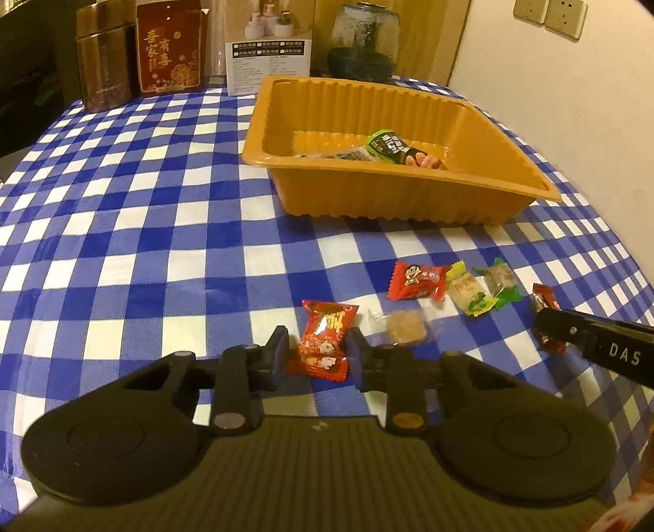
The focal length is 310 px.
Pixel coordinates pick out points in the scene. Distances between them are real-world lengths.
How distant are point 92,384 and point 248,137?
0.616ft

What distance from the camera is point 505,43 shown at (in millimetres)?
424

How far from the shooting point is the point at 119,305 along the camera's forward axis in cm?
16.6

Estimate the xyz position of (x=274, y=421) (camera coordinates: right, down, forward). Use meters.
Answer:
(-0.010, 0.036, 0.060)

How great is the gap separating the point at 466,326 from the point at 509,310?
0.048 metres

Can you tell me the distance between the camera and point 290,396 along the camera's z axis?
5.81 inches

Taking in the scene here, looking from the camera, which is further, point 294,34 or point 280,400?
point 294,34

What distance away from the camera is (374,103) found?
0.330 meters

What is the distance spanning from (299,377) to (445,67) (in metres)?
0.760

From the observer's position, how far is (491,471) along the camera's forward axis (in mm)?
39

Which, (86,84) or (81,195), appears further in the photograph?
(86,84)

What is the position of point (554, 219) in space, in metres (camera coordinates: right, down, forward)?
(0.297, -0.049, 0.297)

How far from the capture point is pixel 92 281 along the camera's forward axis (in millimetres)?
173

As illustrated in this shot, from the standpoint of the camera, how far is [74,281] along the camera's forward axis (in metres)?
0.169

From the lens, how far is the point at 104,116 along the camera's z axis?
1.158 ft

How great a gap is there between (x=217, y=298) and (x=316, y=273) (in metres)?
0.068

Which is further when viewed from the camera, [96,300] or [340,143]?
[340,143]

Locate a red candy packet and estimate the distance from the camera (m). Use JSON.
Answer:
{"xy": [323, 339], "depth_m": 0.151}
